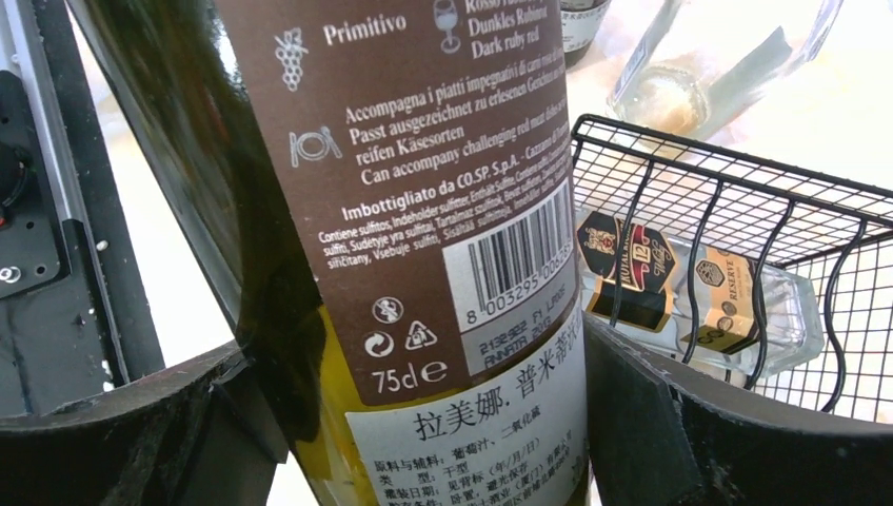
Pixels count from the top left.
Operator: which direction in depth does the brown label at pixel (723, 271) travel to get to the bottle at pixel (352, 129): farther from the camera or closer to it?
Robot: Closer
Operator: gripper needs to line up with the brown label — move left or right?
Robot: Right
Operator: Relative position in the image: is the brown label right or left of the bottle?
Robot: Right
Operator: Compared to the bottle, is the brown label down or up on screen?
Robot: Down
